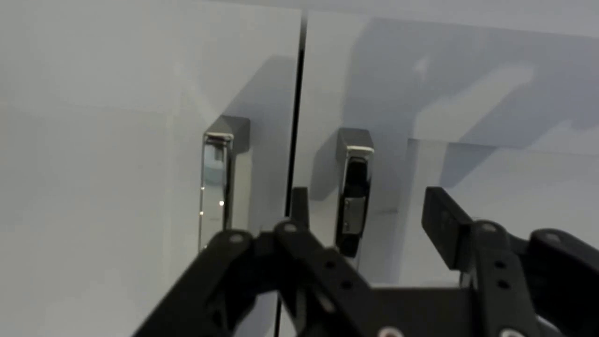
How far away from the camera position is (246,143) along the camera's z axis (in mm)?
166

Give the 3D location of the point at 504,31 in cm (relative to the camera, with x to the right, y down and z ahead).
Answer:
(9.8, -6.6, 16.6)

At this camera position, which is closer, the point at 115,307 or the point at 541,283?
the point at 541,283

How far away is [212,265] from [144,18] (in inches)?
5.03

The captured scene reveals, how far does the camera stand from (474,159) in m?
0.177

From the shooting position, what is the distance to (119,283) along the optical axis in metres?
0.190

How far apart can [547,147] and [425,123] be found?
6.4 cm

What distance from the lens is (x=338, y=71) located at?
0.547 feet

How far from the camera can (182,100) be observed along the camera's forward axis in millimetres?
170

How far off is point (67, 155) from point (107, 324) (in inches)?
3.86

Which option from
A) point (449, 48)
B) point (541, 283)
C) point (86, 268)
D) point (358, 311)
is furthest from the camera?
point (86, 268)

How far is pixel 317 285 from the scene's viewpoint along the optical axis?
0.089 m

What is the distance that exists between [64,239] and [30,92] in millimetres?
78

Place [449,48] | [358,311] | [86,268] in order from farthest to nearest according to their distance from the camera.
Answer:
[86,268]
[449,48]
[358,311]

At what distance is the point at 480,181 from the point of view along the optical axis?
0.179 m

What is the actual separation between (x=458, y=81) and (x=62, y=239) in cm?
22.3

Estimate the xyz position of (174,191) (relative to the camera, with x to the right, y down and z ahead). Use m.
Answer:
(-0.066, 0.012, 0.179)

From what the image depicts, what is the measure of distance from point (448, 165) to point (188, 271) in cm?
13.7

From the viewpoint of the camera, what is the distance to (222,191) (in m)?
0.143

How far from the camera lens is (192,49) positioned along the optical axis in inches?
6.52

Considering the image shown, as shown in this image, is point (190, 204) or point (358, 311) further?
point (190, 204)

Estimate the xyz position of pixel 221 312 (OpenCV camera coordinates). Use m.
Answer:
(-0.022, 0.039, 0.093)

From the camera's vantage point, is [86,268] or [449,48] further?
[86,268]
